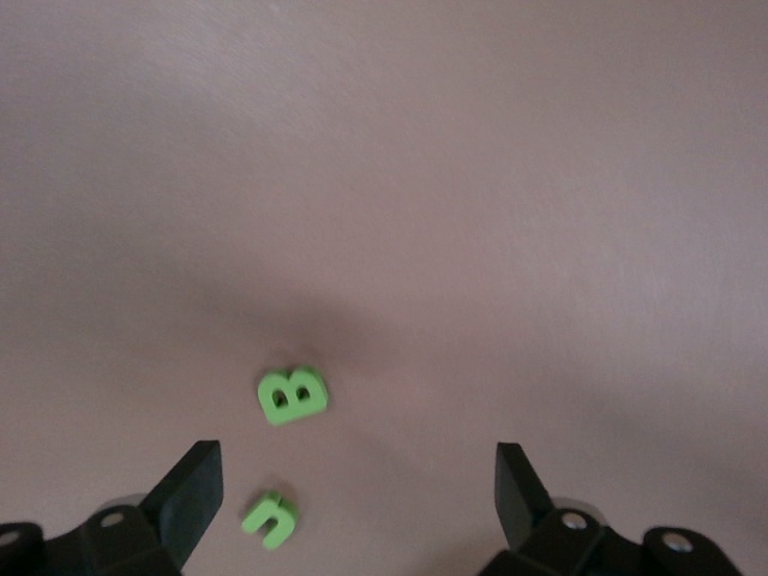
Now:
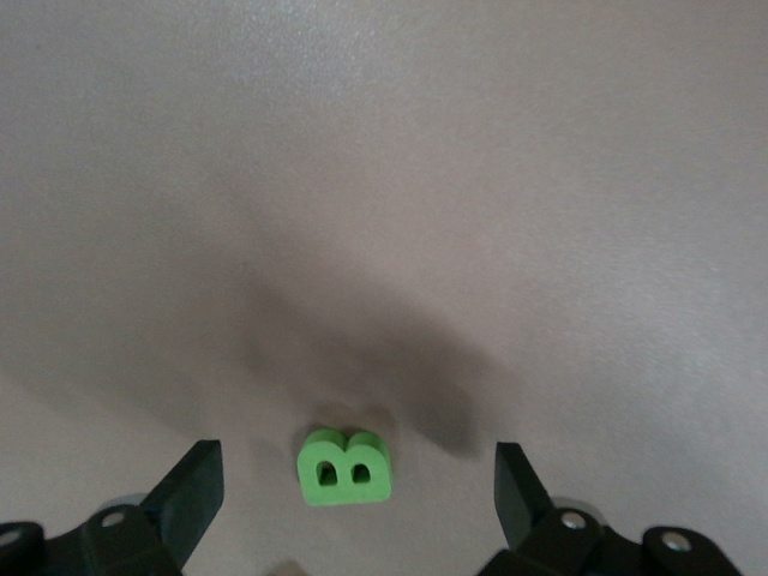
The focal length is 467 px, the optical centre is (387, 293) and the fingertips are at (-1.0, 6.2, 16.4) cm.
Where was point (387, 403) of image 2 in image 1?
[315, 345]
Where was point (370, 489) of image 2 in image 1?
[311, 403]
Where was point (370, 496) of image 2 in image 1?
[312, 408]
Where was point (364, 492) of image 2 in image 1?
[307, 406]
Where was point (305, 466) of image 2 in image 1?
[264, 396]
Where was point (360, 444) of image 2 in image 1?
[299, 373]
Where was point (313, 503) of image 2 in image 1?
[274, 422]
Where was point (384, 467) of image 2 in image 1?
[319, 386]
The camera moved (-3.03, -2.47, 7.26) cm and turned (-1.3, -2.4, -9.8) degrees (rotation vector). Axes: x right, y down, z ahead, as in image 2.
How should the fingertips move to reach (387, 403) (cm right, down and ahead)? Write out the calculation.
In image 1: (315, 345)
Lens distortion: small
Corrected for the turn = (315, 345) rotated by (1.3, 2.4, 9.8) degrees = (328, 323)
Shift in y = 323 − 403 = -80 px
Pixels from centre = 323 − 293 = 30 px
Depth = (focal length × move down − pixels from centre × move ahead) / shift = (467 × (-2.47) − 30 × 7.26) / (-80) = (-1153.49 − 217.8) / (-80) = -1371.29 / (-80) = 17.1 cm
Right of the camera = (x − centre x) × depth / focal length = (387 − 387) × 17.1 / 467 = 0.0 cm
Down from the camera = (y − centre y) × depth / focal length = (403 − 293) × 17.1 / 467 = 4.0 cm
From the fingertips = (right, down, depth) − fingertips = (0.0, 4.0, 17.1) − (-1.0, 6.2, 16.4) = (1.0, -2.2, 0.7) cm
If I closed now, would that point be between the fingertips? no
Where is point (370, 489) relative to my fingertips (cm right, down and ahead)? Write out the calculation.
In image 1: (311, 403)
Lens distortion: small
Corrected for the turn = (311, 403) rotated by (1.3, 2.4, 9.8) degrees = (315, 379)
Shift in y = 379 − 489 = -110 px
Pixels from centre = 379 − 293 = 86 px
Depth = (focal length × move down − pixels from centre × move ahead) / shift = (467 × (-2.47) − 86 × 7.26) / (-110) = (-1153.49 − 624.36) / (-110) = -1777.85 / (-110) = 16.2 cm
Right of the camera = (x − centre x) × depth / focal length = (370 − 387) × 16.2 / 467 = -0.6 cm
Down from the camera = (y − centre y) × depth / focal length = (489 − 293) × 16.2 / 467 = 6.8 cm
From the fingertips = (right, down, depth) − fingertips = (-0.6, 6.8, 16.2) − (-1.0, 6.2, 16.4) = (0.4, 0.6, -0.2) cm
If I closed now, would that point be between the fingertips? yes
